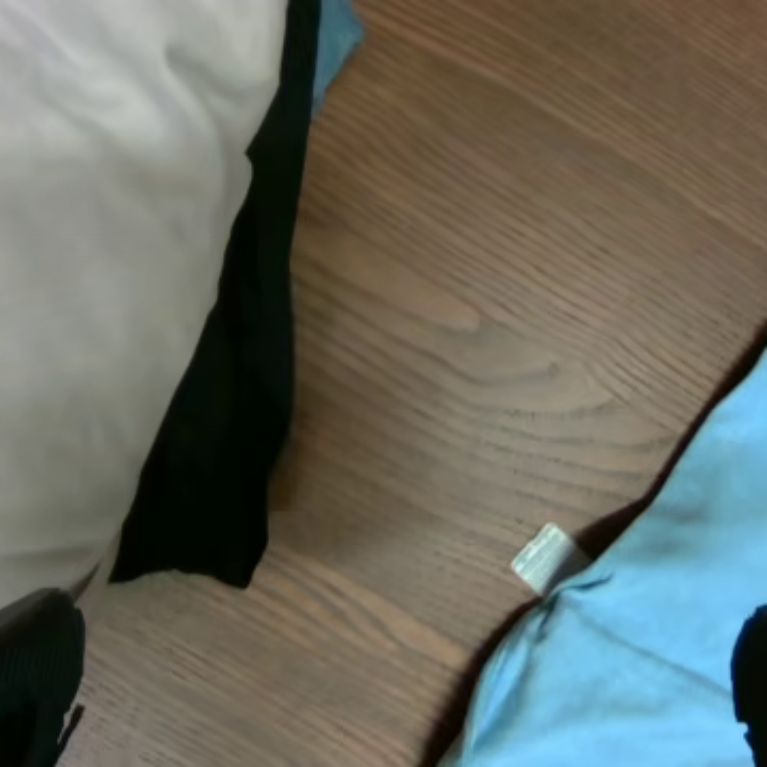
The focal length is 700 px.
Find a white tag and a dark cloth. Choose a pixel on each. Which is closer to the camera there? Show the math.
White tag: pixel (550, 557), depth ≈ 29.4 cm
Dark cloth: pixel (194, 531), depth ≈ 22.4 cm
Compare the depths: 22.4 < 29.4
Closer: dark cloth
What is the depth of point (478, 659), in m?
0.292
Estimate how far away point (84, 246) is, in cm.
16.2
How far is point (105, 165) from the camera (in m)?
0.161
